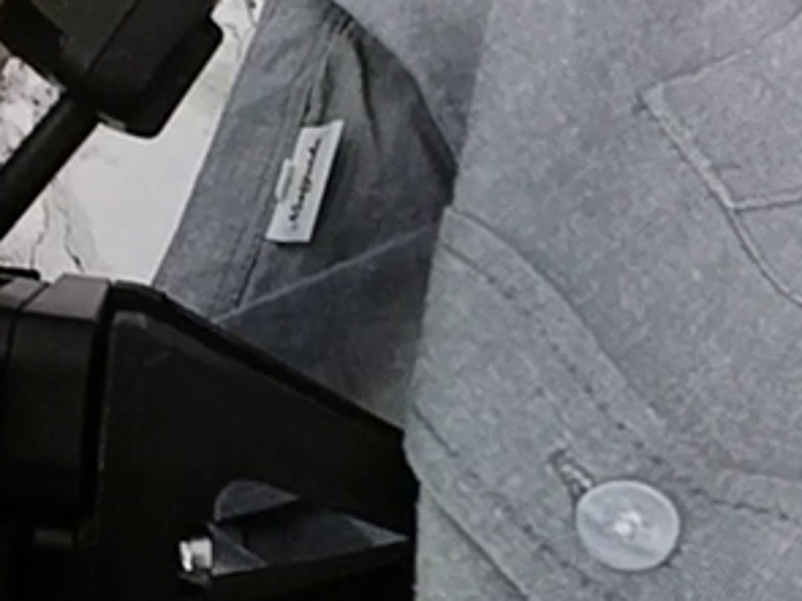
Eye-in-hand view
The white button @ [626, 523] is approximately 0.013 metres in width.
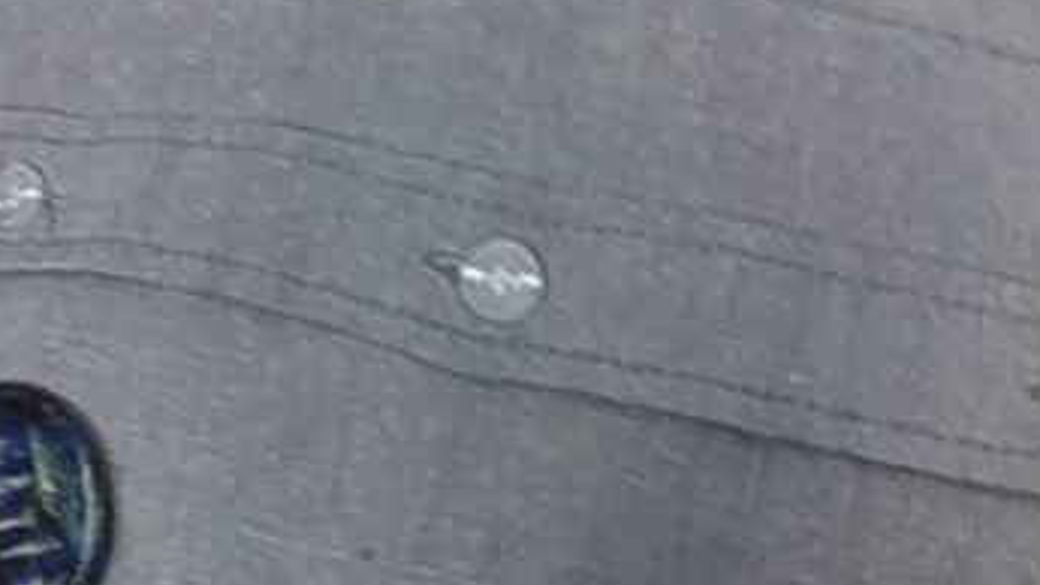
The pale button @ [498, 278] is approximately 0.012 metres in width.
